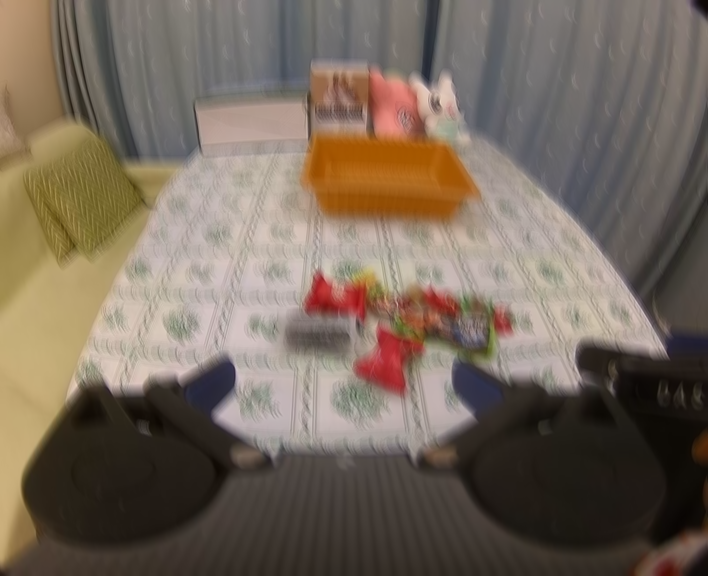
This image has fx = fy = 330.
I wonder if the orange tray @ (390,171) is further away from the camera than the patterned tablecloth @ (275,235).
Yes

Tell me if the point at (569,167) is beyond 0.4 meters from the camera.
Yes

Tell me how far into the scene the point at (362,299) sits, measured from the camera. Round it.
Roughly 0.37 meters

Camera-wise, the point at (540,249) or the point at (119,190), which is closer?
The point at (540,249)

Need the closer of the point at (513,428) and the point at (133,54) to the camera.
The point at (513,428)

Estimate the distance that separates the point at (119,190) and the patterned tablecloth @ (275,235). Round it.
Roughly 0.99 meters

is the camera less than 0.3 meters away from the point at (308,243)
No

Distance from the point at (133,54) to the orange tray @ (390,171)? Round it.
Roughly 1.16 meters

